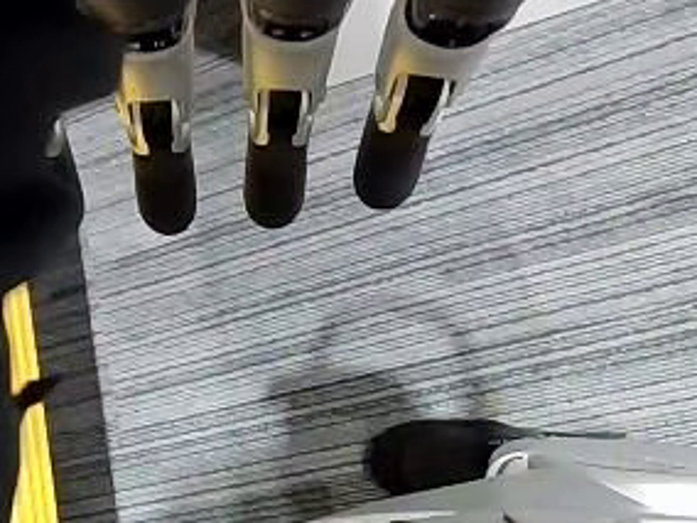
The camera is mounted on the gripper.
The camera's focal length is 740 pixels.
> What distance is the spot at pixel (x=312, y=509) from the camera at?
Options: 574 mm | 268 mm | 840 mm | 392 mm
574 mm
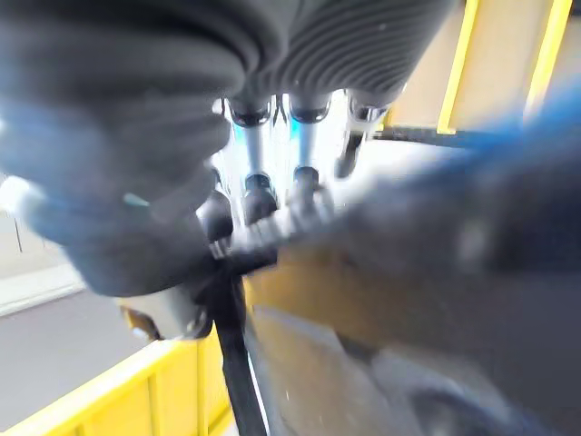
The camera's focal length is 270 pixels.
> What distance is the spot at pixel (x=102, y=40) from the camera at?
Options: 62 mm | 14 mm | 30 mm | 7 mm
30 mm
